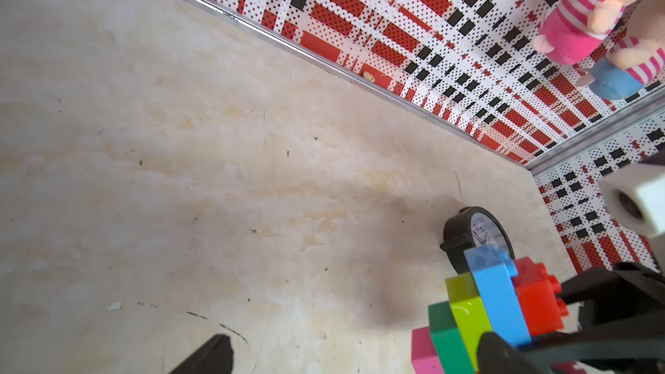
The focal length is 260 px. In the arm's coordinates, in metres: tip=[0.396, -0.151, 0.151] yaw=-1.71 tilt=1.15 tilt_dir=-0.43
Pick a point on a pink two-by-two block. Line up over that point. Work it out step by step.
Pink two-by-two block: at (425, 360)
Spot straight below the gripper: (251, 369)
Error right in the image ~ 0.100 m
Error up in the image ~ 0.003 m
Image right, in the arm's axes = (cos(yaw), sin(yaw)) = (cos(-1.71), sin(-1.71)) = (-0.139, -0.990)
Image up, in the arm's axes = (-sin(yaw), cos(yaw)) = (0.990, -0.139)
Move = error right * image right + error up * image up = 0.100 * (-0.139, -0.990) + 0.003 * (0.990, -0.139) = (-0.011, -0.099) m
Target = tip + move = (0.396, -0.151) + (-0.011, -0.099) = (0.385, -0.250) m
Distance to move = sqrt((-0.011)**2 + (-0.099)**2) = 0.100 m
Lined up already (within 0.02 m)? 0.100 >= 0.02, so no
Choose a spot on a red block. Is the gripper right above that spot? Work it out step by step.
Red block: at (537, 286)
Spot straight below the gripper: (251, 369)
Error right in the image ~ 0.116 m
Error up in the image ~ 0.033 m
Image right, in the arm's axes = (cos(yaw), sin(yaw)) = (cos(-1.71), sin(-1.71)) = (-0.139, -0.990)
Image up, in the arm's axes = (-sin(yaw), cos(yaw)) = (0.990, -0.139)
Move = error right * image right + error up * image up = 0.116 * (-0.139, -0.990) + 0.033 * (0.990, -0.139) = (0.017, -0.119) m
Target = tip + move = (0.396, -0.151) + (0.017, -0.119) = (0.413, -0.270) m
Distance to move = sqrt(0.017**2 + (-0.119)**2) = 0.120 m
Lined up (within 0.02 m)? 0.120 >= 0.02, so no
